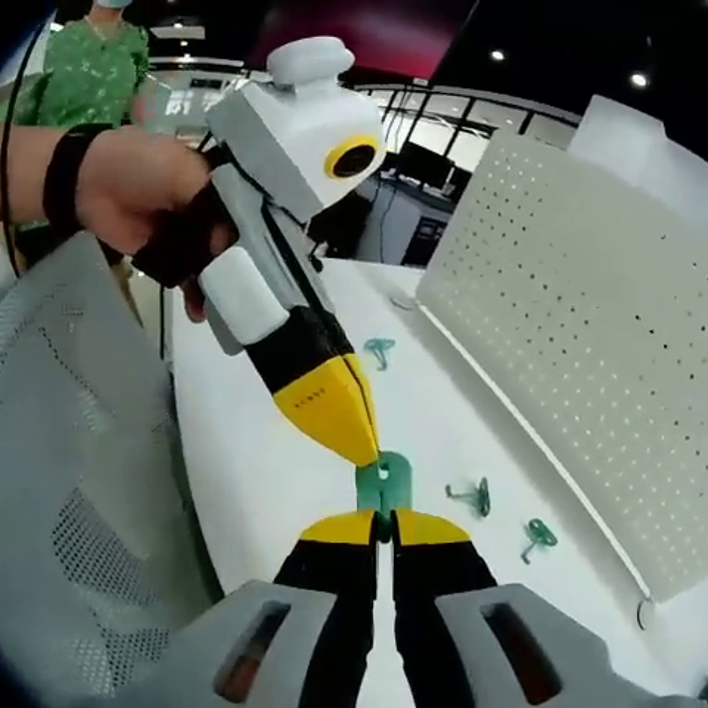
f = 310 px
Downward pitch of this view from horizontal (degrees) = 37
